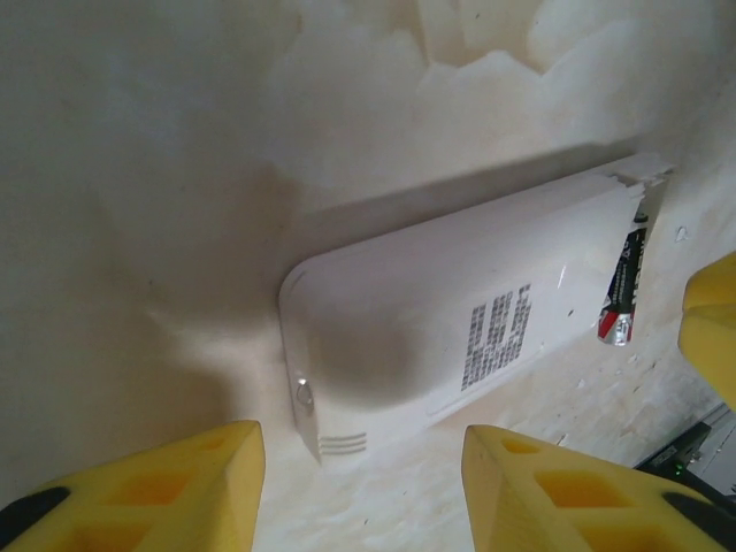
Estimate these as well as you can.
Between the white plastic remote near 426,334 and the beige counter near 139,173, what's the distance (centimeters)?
5.9 centimeters
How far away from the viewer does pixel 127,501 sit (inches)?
2.6 inches
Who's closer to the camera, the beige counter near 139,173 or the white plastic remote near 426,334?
the beige counter
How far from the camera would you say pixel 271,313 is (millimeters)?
90 millimeters
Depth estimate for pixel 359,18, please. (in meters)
0.073 meters
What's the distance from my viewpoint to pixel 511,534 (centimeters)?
6.7 centimeters
